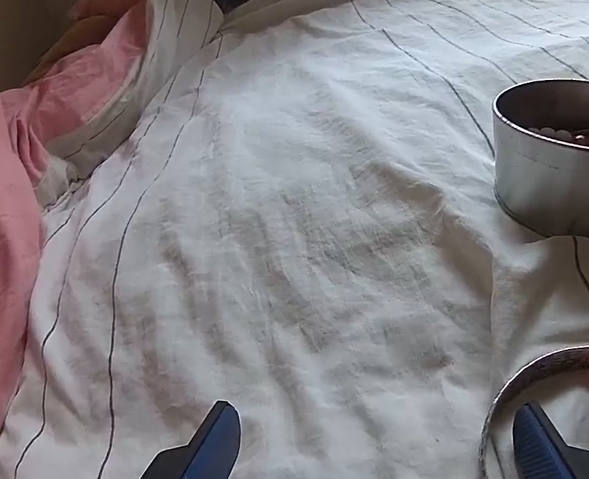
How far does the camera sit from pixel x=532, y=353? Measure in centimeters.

12.2 cm

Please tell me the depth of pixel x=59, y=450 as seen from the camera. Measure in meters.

0.167 m

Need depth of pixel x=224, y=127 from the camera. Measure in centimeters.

34.4 cm

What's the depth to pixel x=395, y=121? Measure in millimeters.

260 mm

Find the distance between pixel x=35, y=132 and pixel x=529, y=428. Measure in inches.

18.7 in

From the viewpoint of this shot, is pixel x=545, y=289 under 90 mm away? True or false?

false

